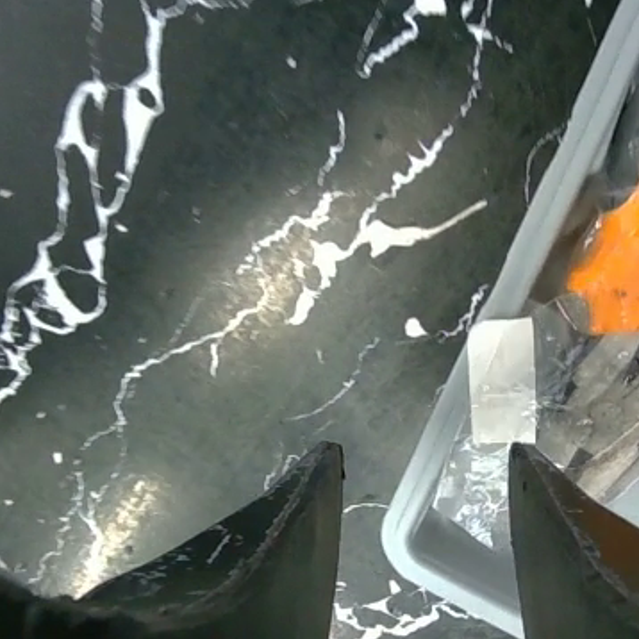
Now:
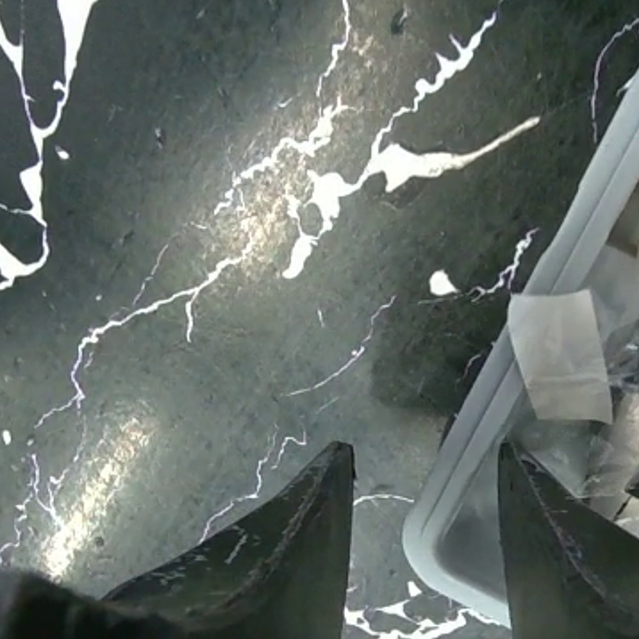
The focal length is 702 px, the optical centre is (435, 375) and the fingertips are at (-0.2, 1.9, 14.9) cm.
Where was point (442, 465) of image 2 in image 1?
[411, 475]
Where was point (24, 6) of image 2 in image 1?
[101, 119]
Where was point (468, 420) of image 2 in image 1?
[430, 437]
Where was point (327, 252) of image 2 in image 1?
[325, 304]
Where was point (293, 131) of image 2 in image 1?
[300, 210]
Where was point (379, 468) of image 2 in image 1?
[366, 481]
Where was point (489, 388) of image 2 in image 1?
[446, 410]
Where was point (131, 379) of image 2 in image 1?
[165, 407]
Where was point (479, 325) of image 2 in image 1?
[445, 361]
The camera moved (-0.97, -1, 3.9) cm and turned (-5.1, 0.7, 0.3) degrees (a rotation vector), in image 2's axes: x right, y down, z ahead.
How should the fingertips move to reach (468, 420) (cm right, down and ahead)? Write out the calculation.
Same point in image 1: (430, 437)
Lens distortion: small
Without the rotation = (430, 437) rotated by (5.1, -0.7, -0.3) degrees = (422, 374)
Parallax in x = 422 - 468 = -46 px
Pixels from centre = 422 - 435 = -13 px
Depth = (focal length × move right - pixels from centre × move ahead) / parallax = (702 × (-0.97) - (-13) × 3.9) / (-46) = (-680.94 - (-50.7)) / (-46) = -630.24 / (-46) = 13.7 cm
Right of the camera = (x - centre x) × depth / focal length = (468 - 435) × 13.7 / 702 = 0.6 cm
Down from the camera = (y - centre y) × depth / focal length = (420 - 375) × 13.7 / 702 = 0.9 cm
From the fingertips = (right, down, depth) - fingertips = (0.6, 0.9, 13.7) - (-0.2, 1.9, 14.9) = (0.8, -1.0, -1.2) cm
Is that point where the fingertips would close? maybe
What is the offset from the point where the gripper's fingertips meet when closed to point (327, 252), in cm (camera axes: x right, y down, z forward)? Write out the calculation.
Same point in image 1: (325, 304)
Lens distortion: small
Without the rotation = (325, 304) rotated by (5.1, -0.7, -0.3) degrees = (314, 241)
Parallax in x = 314 - 327 = -13 px
Pixels from centre = 314 - 435 = -121 px
Depth = (focal length × move right - pixels from centre × move ahead) / parallax = (702 × (-0.97) - (-121) × 3.9) / (-13) = (-680.94 - (-471.9)) / (-13) = -209.04 / (-13) = 16.1 cm
Right of the camera = (x - centre x) × depth / focal length = (327 - 435) × 16.1 / 702 = -2.5 cm
Down from the camera = (y - centre y) × depth / focal length = (252 - 375) × 16.1 / 702 = -2.8 cm
From the fingertips = (right, down, depth) - fingertips = (-2.5, -2.8, 16.1) - (-0.2, 1.9, 14.9) = (-2.3, -4.7, 1.2) cm
Is that point where the fingertips would close? no
